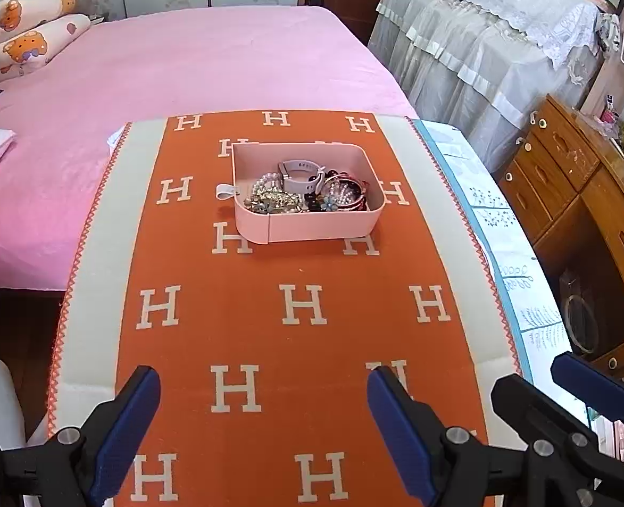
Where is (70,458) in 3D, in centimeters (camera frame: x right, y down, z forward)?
(-5.9, 5.1, 5.3)

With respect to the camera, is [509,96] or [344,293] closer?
[344,293]

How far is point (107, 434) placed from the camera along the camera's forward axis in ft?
0.212

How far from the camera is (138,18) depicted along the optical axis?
4.481ft

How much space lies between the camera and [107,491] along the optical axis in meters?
0.054

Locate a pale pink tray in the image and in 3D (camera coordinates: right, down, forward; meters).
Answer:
(307, 231), at (-0.005, -0.025, 0.369)

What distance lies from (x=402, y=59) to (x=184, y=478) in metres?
2.139

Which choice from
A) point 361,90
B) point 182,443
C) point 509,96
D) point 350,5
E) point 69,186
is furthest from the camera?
point 350,5

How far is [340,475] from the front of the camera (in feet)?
0.783

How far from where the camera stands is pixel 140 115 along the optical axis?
714mm

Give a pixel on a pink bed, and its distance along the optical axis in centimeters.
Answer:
(178, 71), 88.4 centimeters

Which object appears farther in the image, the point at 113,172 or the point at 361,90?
the point at 361,90

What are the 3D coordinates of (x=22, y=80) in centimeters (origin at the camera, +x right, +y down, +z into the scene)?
(-127.7, -85.7, 90.0)

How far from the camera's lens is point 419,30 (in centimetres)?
147.4

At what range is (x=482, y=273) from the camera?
15.67 inches

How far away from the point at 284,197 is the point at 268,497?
332 millimetres

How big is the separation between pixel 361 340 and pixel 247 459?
0.160m

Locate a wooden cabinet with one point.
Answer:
(604, 231)

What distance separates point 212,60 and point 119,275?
3.082 feet

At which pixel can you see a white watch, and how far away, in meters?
(300,172), 0.442 meters

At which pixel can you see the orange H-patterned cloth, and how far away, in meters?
(274, 326), 0.314 meters

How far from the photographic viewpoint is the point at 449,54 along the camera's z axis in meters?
1.294
